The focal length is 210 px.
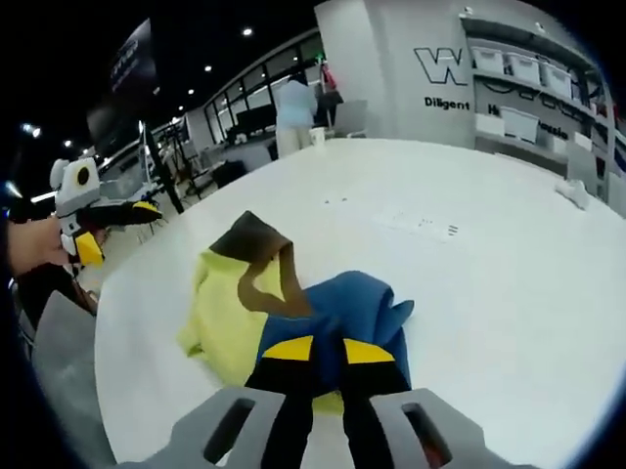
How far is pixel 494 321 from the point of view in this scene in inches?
5.52

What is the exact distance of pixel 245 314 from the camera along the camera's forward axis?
0.484 feet

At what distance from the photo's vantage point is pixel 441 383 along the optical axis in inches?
4.62

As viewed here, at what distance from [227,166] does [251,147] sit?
58.2 cm

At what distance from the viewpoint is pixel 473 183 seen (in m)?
0.36

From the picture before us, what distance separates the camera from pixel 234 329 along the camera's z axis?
5.22 inches

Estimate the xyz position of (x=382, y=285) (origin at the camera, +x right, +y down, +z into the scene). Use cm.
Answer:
(5.2, 3.7, 17.7)

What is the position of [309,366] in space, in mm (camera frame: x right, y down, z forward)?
(-6, 54, 80)

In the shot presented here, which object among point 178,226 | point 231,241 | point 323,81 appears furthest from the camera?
point 323,81

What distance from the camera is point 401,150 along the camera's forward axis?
610 mm

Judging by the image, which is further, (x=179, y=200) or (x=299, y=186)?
(x=179, y=200)

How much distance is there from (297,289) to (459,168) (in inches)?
20.26

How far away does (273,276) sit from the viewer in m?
0.21

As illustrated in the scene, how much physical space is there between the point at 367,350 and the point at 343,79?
8.815ft

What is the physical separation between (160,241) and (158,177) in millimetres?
343

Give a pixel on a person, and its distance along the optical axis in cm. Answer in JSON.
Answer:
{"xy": [293, 107], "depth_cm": 173.3}

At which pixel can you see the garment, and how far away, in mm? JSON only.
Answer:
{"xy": [230, 314], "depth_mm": 146}

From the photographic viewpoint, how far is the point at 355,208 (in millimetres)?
350

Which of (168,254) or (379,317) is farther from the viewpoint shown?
(168,254)
